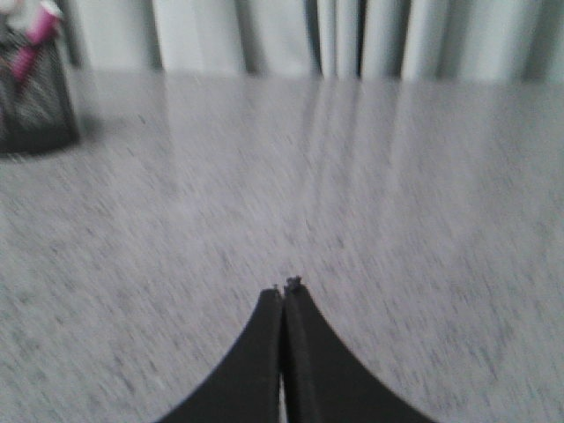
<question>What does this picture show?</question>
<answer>It shows a mostly bare speckled tabletop with a dark mesh holder containing something pink at the left edge, a pale backdrop behind, and a dark pointed gripper at the bottom.</answer>
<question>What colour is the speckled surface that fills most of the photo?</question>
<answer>Grey</answer>
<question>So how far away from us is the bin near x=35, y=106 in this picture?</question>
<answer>35.9 centimeters.</answer>
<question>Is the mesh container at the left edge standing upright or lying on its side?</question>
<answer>The mesh container is standing upright.</answer>
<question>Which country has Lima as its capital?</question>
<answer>Peru</answer>
